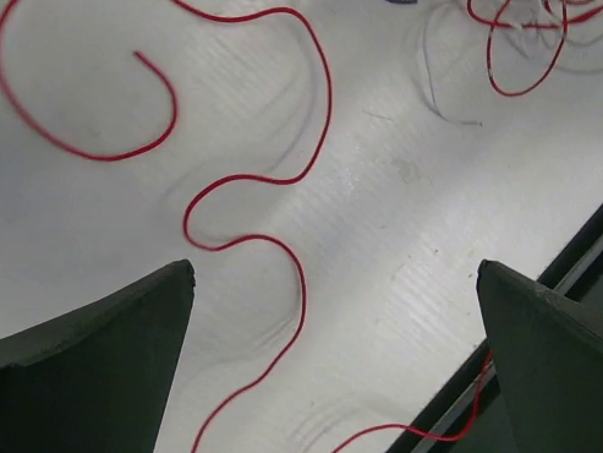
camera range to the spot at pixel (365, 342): 0.253m
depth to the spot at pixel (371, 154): 0.223m
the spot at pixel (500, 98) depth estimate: 0.235m
